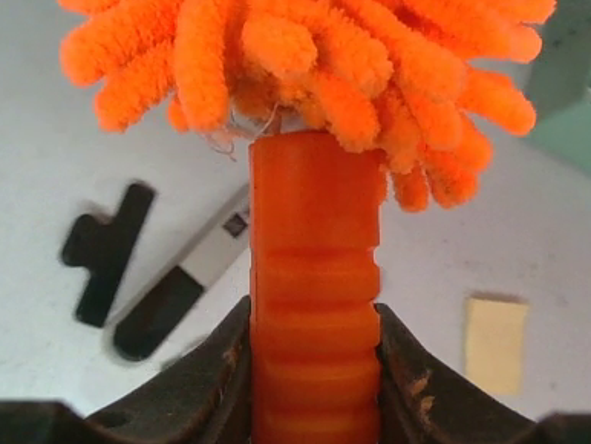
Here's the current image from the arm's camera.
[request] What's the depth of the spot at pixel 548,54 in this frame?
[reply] 510 millimetres
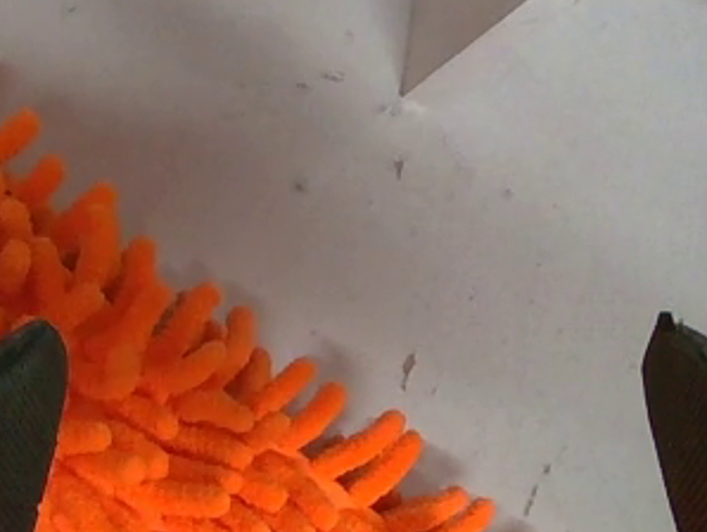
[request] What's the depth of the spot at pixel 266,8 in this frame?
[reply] 284 millimetres
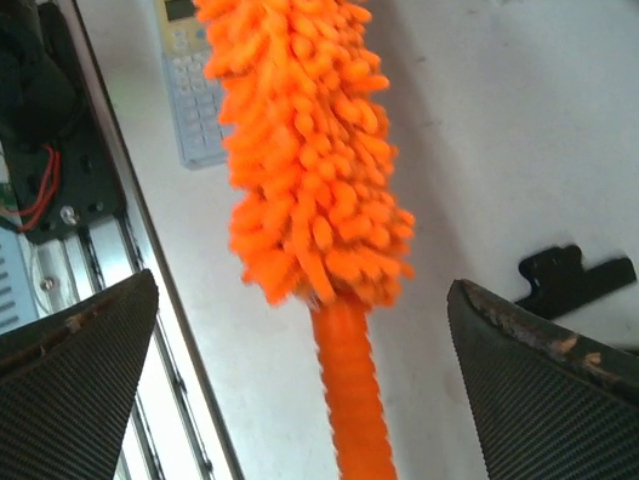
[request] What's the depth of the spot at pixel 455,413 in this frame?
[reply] 306 millimetres
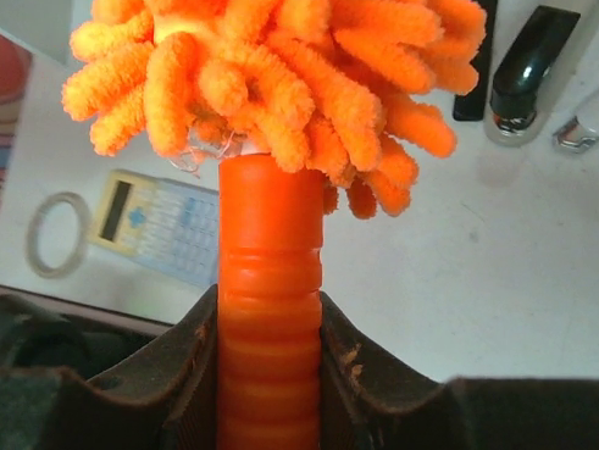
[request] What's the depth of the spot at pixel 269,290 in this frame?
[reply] 105 millimetres
